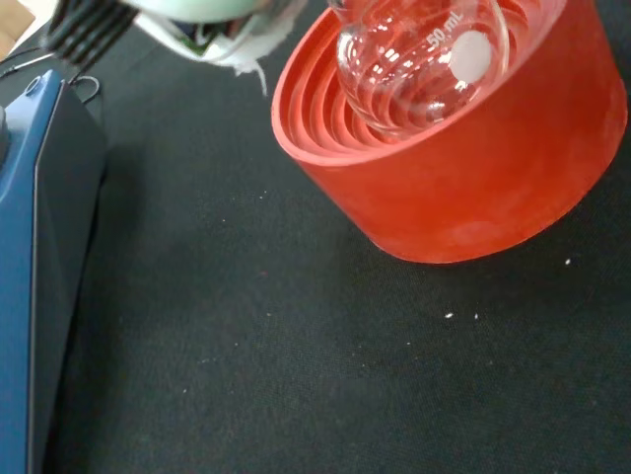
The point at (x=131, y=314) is 0.0 cm above the table.
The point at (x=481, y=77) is 3.9 cm above the table.
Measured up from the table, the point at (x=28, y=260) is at 3.8 cm.
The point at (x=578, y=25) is 4.1 cm above the table.
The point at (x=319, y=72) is 4.2 cm above the table.
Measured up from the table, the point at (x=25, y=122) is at 5.7 cm.
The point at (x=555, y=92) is 3.5 cm above the table.
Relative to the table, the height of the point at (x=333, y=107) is 3.5 cm.
